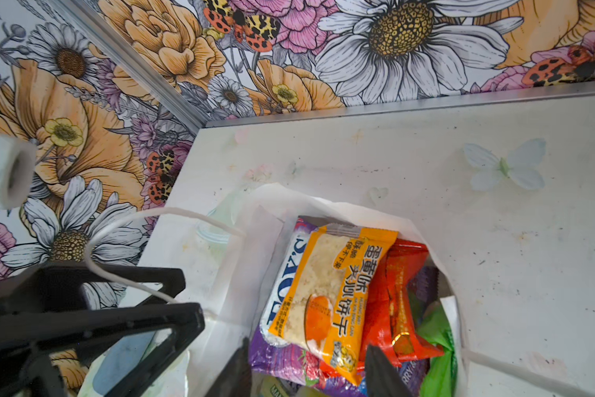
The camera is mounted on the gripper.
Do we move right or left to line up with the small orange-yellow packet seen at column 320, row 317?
right

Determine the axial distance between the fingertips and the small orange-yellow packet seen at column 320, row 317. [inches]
2.9

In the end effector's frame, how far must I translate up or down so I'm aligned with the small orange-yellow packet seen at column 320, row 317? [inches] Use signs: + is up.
-2.3

